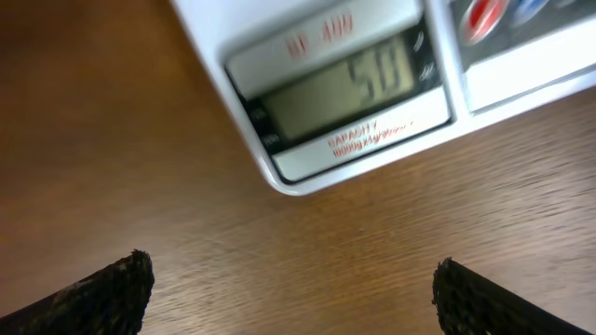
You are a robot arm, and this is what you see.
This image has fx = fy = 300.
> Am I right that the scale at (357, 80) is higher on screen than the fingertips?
yes
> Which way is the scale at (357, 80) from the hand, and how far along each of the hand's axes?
2.1 cm right, then 5.3 cm up, then 3.6 cm forward
